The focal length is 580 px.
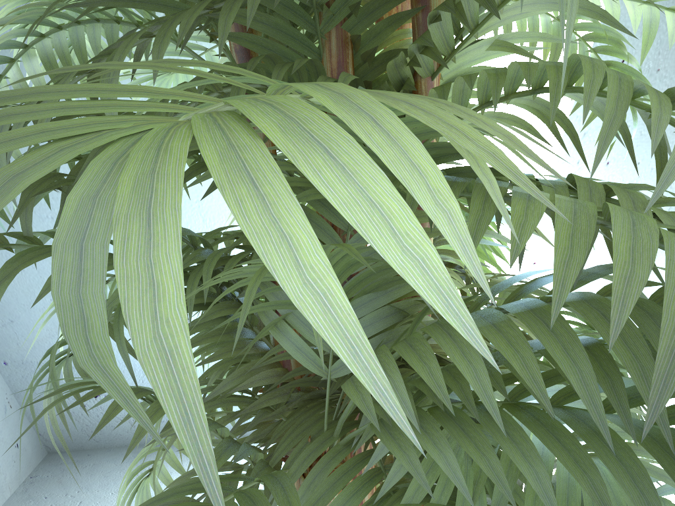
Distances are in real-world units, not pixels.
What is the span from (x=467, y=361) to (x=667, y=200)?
0.15m

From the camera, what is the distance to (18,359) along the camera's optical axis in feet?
6.52

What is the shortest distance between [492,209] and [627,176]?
168cm

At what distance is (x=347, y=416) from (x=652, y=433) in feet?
0.70

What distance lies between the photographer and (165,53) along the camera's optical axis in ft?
2.50

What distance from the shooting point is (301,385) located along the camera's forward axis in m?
0.54

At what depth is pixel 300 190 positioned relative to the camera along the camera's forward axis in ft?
1.58

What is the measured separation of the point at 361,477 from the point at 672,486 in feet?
0.66

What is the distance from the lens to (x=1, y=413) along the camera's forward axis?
202 centimetres

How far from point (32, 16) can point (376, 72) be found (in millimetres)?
322

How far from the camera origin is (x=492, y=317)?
30 cm

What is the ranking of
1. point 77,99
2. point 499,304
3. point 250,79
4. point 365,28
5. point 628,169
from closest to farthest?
point 250,79
point 365,28
point 499,304
point 77,99
point 628,169

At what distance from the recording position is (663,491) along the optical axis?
402 millimetres

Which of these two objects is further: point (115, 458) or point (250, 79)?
point (115, 458)

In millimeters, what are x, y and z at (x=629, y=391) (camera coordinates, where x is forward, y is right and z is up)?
(317, 158, -75)

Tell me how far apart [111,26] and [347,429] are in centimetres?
47

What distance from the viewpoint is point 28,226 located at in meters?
0.49

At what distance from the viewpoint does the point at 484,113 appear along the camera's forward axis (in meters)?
0.49

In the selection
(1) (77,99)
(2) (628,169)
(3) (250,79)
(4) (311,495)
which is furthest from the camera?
(2) (628,169)

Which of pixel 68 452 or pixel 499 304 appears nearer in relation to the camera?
pixel 68 452

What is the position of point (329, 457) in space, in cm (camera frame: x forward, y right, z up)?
(43, -1, -15)

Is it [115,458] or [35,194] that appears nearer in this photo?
[35,194]

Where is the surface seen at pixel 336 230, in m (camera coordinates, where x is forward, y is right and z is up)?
(0.53, 0.00, 0.02)
